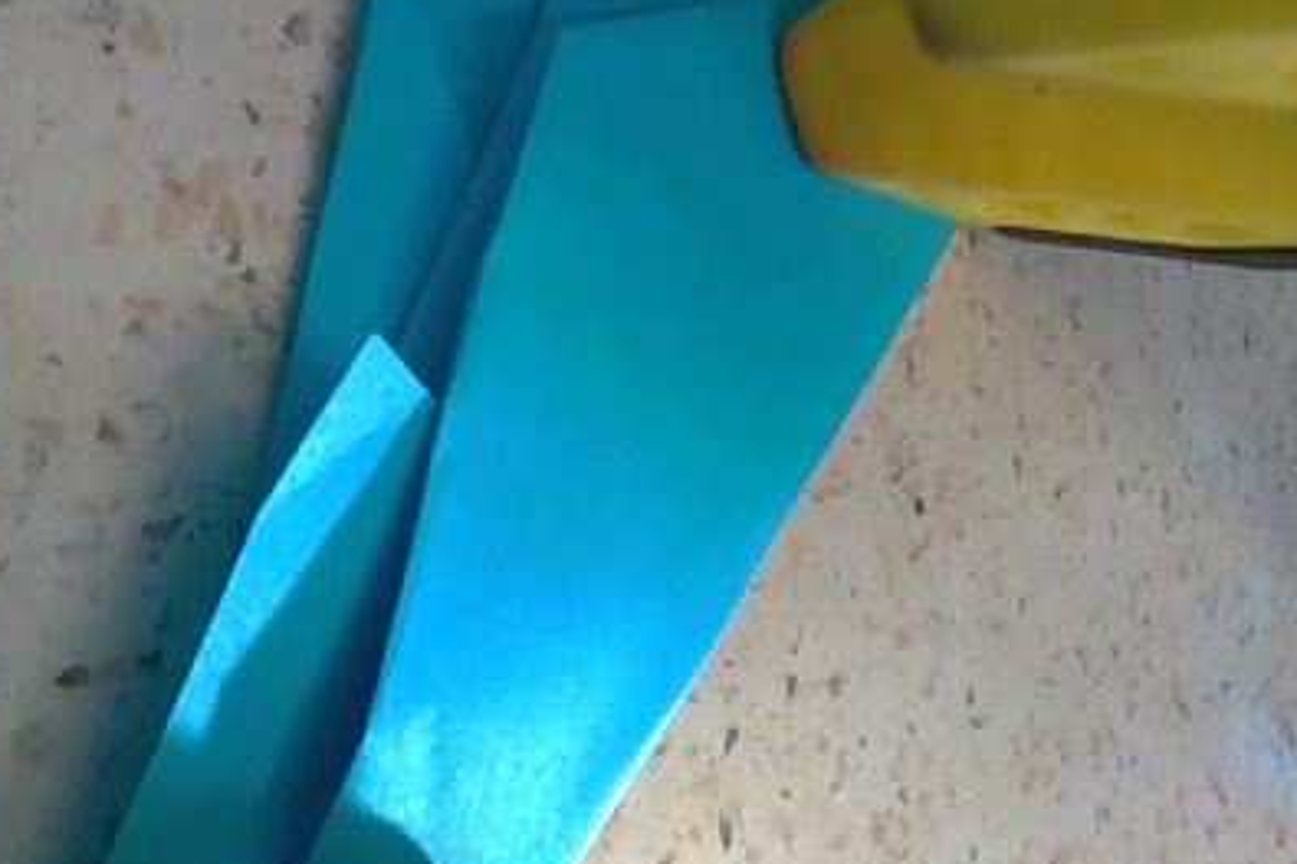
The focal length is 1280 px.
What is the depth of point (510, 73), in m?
0.110
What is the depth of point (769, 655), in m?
0.123
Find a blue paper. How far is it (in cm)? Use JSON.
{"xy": [261, 737], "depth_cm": 8.6}
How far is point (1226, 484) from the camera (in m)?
0.192
